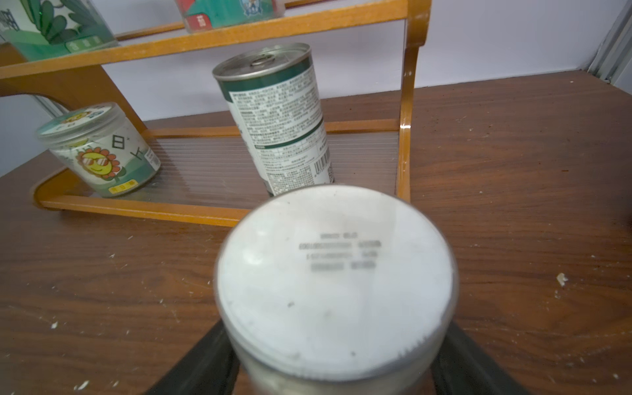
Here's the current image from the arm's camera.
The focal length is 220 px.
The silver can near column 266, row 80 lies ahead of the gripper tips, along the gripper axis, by 10.3 cm.
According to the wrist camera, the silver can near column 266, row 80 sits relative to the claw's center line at 8.9 cm up.
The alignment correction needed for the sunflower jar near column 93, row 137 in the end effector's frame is 27.2 cm to the left and 3.3 cm up.
